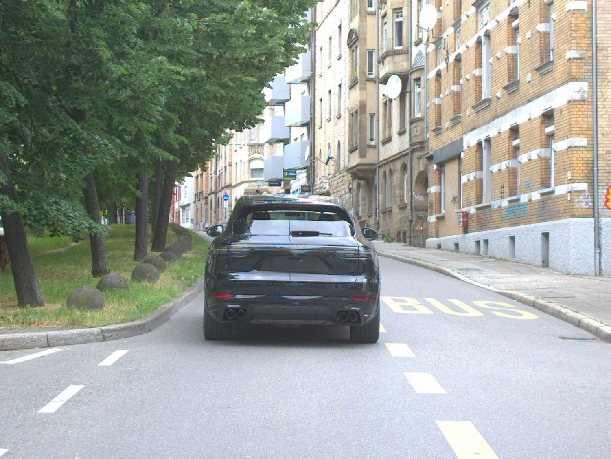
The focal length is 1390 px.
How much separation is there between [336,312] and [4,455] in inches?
252

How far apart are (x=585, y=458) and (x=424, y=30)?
4906 cm

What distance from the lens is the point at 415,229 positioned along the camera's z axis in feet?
191

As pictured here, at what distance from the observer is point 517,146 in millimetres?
40236

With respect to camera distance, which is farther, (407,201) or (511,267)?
(407,201)

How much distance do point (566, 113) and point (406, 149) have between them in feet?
84.5

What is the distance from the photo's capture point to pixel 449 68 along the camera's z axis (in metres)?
51.3

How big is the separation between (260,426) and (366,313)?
5008 millimetres

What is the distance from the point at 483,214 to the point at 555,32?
33.0ft

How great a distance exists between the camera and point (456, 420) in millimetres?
10088

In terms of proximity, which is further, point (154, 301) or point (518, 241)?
point (518, 241)

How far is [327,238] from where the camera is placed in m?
14.6

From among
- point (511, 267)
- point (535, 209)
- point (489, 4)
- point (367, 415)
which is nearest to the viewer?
point (367, 415)

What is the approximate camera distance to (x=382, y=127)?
6581 cm

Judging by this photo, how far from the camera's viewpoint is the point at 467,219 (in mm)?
48391

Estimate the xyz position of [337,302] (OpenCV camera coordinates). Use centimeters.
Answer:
(34, 75, 1449)

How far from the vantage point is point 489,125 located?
145 feet

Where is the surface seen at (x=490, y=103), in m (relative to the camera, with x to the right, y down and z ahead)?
(5.76, -3.90, 43.40)

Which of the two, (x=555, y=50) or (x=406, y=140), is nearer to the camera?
(x=555, y=50)

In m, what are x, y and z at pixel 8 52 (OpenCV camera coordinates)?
(-3.51, -2.07, 16.51)

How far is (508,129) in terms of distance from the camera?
4143 cm

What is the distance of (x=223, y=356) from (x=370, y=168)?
52.5m

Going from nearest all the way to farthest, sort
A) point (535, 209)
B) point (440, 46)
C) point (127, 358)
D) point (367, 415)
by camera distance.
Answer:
point (367, 415)
point (127, 358)
point (535, 209)
point (440, 46)
